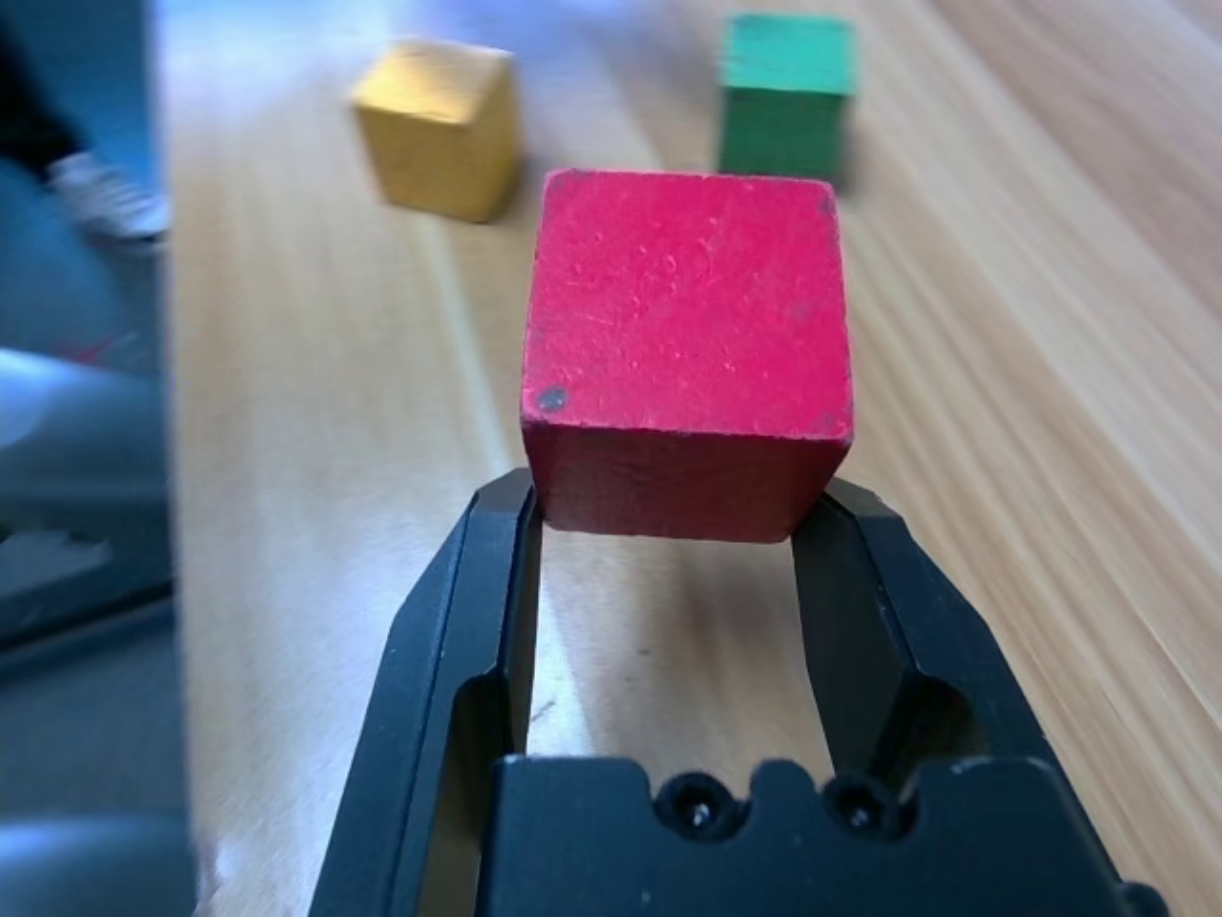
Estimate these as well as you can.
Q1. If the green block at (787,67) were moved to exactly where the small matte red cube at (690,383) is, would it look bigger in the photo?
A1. yes

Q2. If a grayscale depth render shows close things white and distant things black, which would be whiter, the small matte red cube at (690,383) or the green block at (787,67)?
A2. the small matte red cube

